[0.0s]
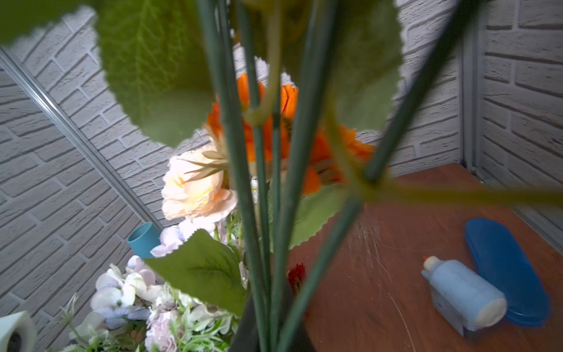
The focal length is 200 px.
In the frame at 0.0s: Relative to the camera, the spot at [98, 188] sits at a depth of 31 in.
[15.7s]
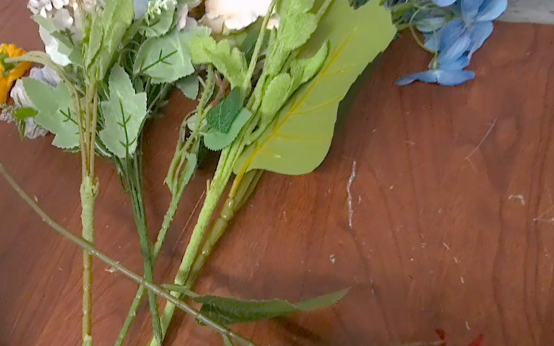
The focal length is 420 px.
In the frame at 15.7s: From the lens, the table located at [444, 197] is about 12 in away.
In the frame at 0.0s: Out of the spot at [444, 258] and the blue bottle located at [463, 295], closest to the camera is the blue bottle located at [463, 295].
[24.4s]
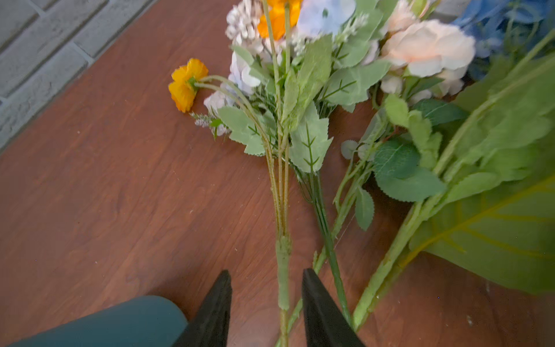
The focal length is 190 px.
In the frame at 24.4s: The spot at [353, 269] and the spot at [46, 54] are 24 in apart.
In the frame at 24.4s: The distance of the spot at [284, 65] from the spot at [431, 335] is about 9 in.
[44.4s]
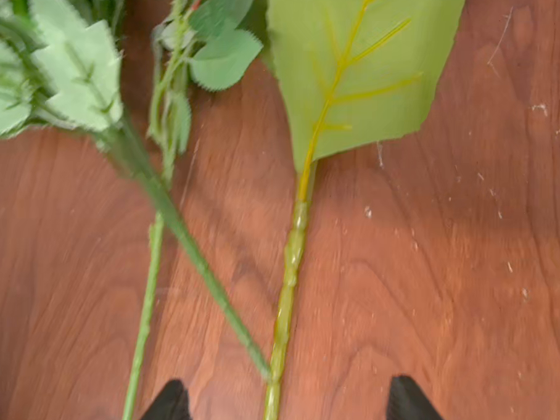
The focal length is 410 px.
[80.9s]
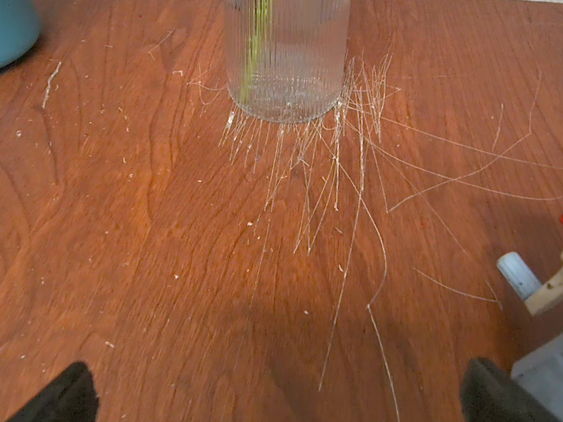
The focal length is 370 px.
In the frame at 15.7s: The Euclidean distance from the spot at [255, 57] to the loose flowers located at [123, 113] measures 4 in.
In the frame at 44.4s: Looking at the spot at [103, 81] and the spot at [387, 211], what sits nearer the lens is the spot at [103, 81].
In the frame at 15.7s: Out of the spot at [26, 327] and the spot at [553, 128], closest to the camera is the spot at [26, 327].
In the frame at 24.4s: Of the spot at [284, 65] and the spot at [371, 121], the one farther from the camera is the spot at [371, 121].
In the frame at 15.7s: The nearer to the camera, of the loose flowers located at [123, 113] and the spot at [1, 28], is the loose flowers located at [123, 113].
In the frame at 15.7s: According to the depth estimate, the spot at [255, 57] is 11 in from the camera.
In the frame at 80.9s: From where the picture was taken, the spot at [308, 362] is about 7 in away.
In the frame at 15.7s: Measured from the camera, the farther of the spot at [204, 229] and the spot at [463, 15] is the spot at [463, 15].
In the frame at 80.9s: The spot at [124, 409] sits 6 in from the camera.
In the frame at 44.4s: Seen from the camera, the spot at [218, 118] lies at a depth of 10 in.
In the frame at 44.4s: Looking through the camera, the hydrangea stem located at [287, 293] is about 9 in away.
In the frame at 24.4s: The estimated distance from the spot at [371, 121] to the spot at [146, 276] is 11 in.
